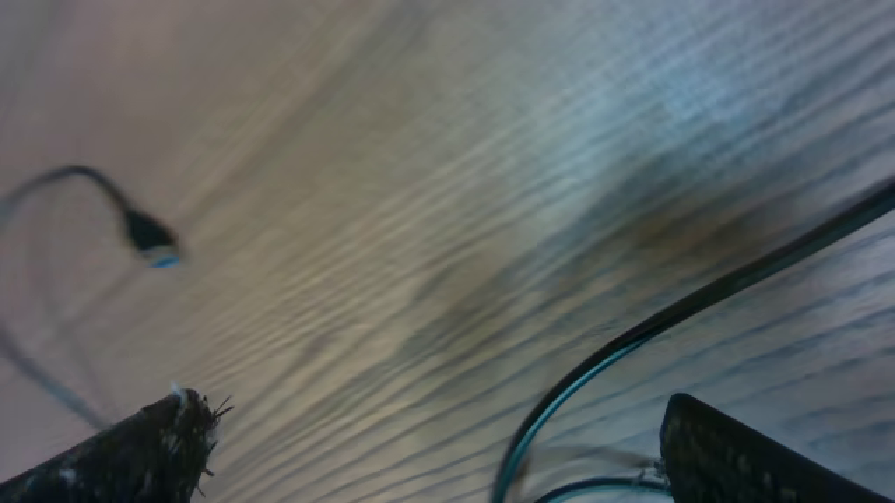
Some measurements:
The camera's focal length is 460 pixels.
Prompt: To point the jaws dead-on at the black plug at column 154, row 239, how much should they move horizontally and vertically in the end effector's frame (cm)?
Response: left by 16.8cm and down by 3.2cm

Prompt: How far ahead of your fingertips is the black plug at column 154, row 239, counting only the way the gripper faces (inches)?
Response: about 6.6in

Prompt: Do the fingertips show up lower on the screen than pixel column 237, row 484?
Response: no

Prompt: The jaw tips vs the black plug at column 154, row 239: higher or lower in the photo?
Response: lower

